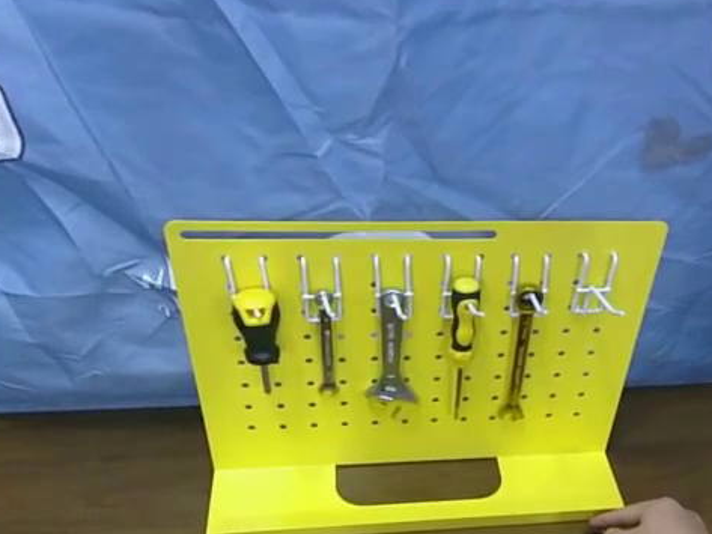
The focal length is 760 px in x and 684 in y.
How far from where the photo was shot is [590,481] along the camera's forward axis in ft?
2.125

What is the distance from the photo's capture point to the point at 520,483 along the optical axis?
2.135 ft

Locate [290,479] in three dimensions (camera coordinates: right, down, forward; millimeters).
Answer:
(-58, 208, 660)

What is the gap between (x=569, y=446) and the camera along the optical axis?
67.3cm

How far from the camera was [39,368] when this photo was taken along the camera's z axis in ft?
2.156

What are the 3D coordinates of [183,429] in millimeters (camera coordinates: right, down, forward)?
(-159, 170, 719)

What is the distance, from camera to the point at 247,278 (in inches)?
22.15

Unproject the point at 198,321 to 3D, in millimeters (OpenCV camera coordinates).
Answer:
(-115, 47, 585)

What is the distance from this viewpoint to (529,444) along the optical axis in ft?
2.199

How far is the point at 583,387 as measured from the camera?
63.7 centimetres

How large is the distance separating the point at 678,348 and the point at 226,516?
449 millimetres

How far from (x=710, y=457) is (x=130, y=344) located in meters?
0.542

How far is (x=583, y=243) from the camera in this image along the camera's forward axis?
55.6cm

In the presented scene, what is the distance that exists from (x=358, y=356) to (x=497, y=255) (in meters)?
0.145

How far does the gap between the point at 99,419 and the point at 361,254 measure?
342mm

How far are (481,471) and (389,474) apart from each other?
0.275 ft

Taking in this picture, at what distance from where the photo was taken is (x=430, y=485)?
0.657 m
